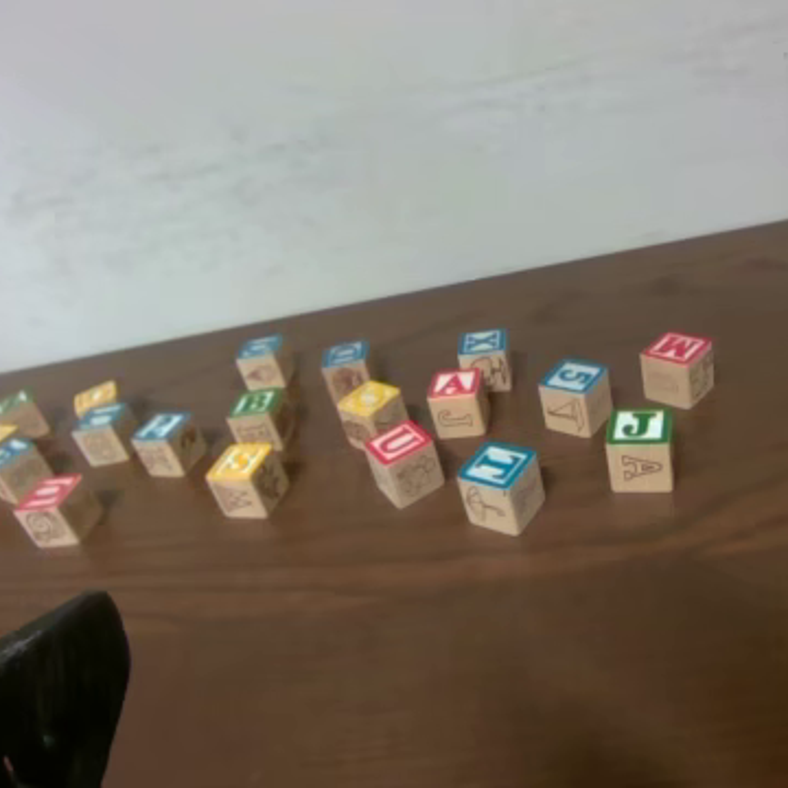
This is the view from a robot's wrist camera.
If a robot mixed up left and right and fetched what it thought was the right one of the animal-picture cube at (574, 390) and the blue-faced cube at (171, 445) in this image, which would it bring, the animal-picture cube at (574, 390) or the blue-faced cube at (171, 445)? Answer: The blue-faced cube
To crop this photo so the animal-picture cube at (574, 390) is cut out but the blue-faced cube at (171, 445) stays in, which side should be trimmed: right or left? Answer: Right
